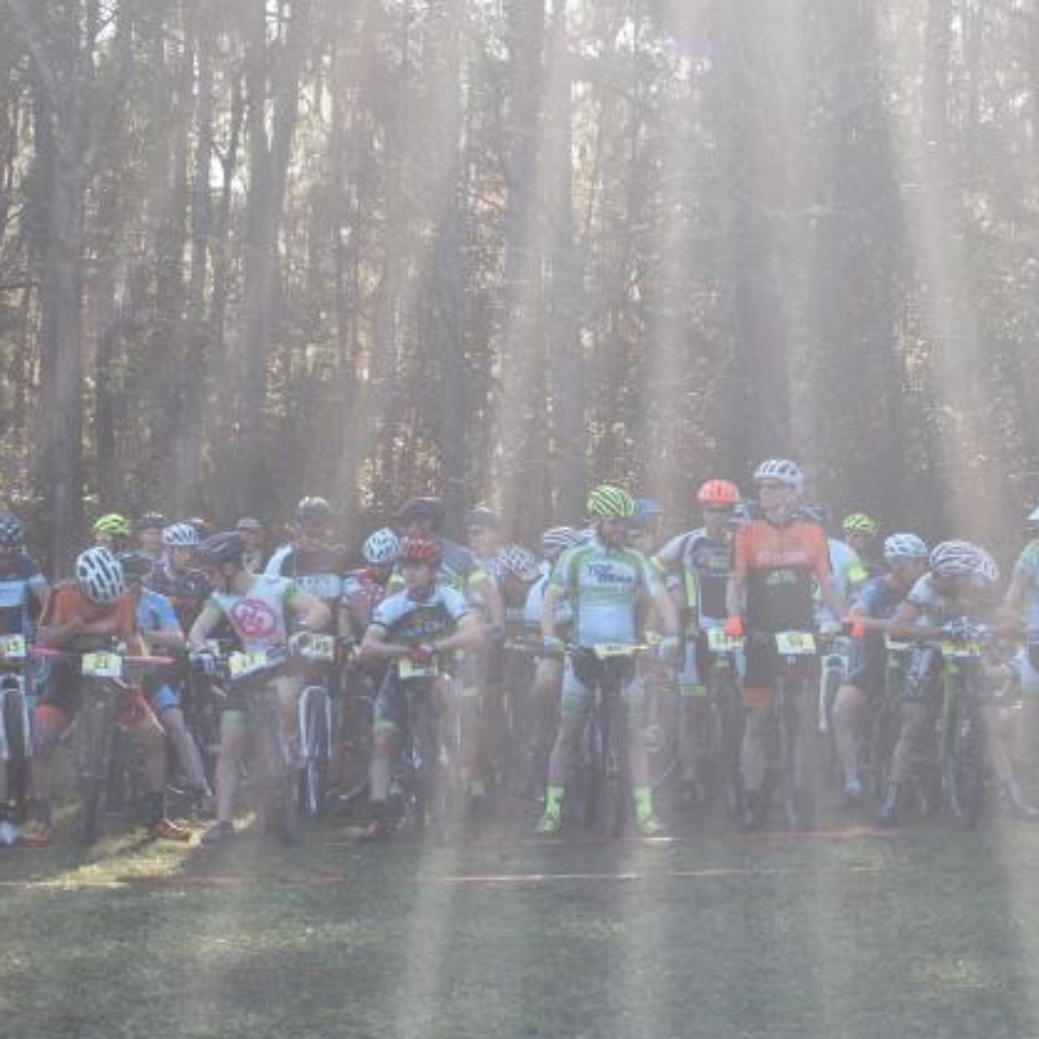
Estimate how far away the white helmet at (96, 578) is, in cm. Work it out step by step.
Endpoints: (99, 545), (99, 604)
Actual span ≈ 34.5 cm
Span in pixels = 604 - 545 = 59 px
Focal length ≈ 2540 px
Distance = focal length × actual span / span in pixels = 2540 × 34.5 / 59 = 1485.3 cm
